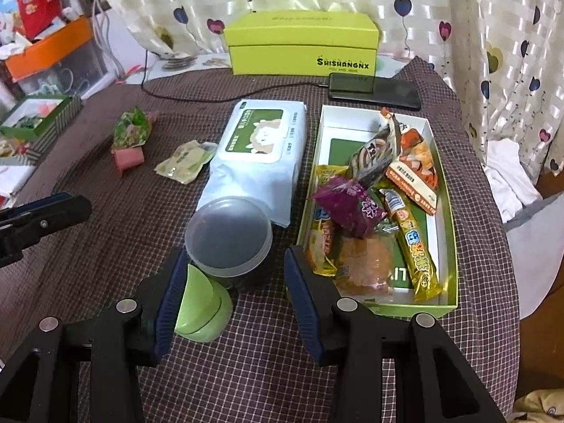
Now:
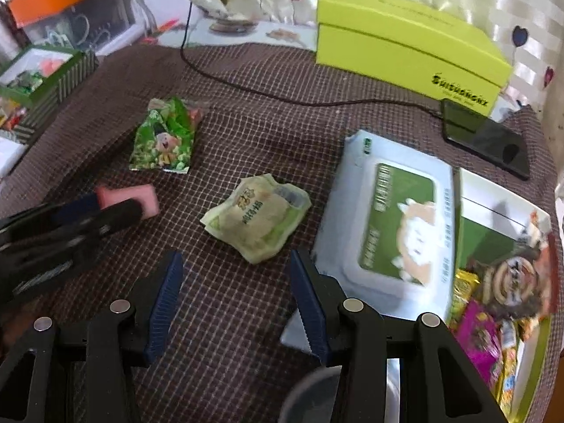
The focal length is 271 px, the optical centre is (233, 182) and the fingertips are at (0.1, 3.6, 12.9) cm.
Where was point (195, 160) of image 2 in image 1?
[152, 142]
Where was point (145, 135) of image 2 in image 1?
[119, 130]
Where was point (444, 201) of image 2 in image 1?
[291, 118]
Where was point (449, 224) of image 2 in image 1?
[294, 128]
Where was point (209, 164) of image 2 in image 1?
[161, 144]
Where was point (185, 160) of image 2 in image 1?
[143, 138]
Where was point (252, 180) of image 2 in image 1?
[184, 144]
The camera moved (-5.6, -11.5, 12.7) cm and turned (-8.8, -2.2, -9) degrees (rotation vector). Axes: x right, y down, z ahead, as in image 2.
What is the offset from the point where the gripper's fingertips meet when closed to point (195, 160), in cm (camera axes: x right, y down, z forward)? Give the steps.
Match in image 1: (152, 142)
Lens distortion: small
With the camera's turn undone = (152, 142) rotated by (8.8, 2.2, 9) degrees = (171, 87)
Parallax in y = 87 - 160 = -73 px
Pixels from centre = 87 - 182 = -95 px
Depth = (focal length · move down - pixels from centre · move ahead) / parallax = (271 · (-11.5) - (-95) · 12.7) / (-73) = (-3116.5 - (-1206.5)) / (-73) = -1910 / (-73) = 26.2 cm
Right of the camera = (x - centre x) · depth / focal length = (195 - 233) · 26.2 / 271 = -3.7 cm
Down from the camera = (y - centre y) · depth / focal length = (160 - 182) · 26.2 / 271 = -2.1 cm
Offset = (right, down, depth) - fingertips = (-3.7, -2.1, 26.2) - (0.1, 3.6, 12.9) = (-3.8, -5.7, 13.3) cm
Between the fingers? no
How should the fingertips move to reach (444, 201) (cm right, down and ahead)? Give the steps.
Match in image 1: (291, 118)
Lens distortion: too large to triangulate
Depth ≈ 14.4 cm
Right of the camera ≈ 14.5 cm
Down from the camera ≈ 1.3 cm
Offset = (right, down, depth) - fingertips = (14.5, 1.3, 14.4) - (0.1, 3.6, 12.9) = (14.4, -2.3, 1.5) cm
Between the fingers? no
